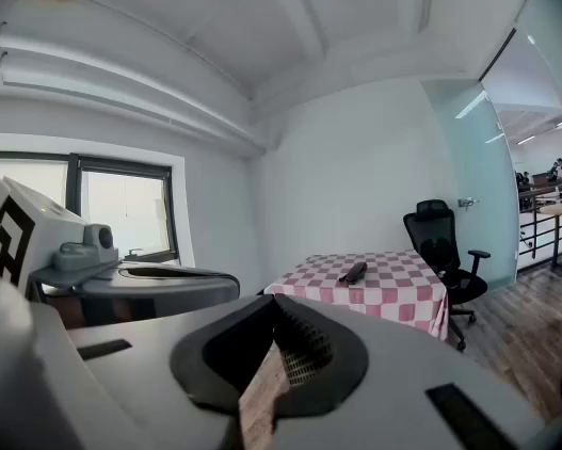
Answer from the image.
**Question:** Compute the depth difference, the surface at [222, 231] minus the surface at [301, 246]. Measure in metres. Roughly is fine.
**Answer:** My estimate is -0.3 m.

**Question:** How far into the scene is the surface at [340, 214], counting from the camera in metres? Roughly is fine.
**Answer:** Close to 1.7 m.

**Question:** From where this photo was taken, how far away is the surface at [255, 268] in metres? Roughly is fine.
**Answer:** Its depth is about 2.1 m.

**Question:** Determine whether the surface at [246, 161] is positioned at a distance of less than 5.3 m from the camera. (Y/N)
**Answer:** Y.

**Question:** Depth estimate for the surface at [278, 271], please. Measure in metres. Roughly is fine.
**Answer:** It's roughly 2.1 m from the lens.

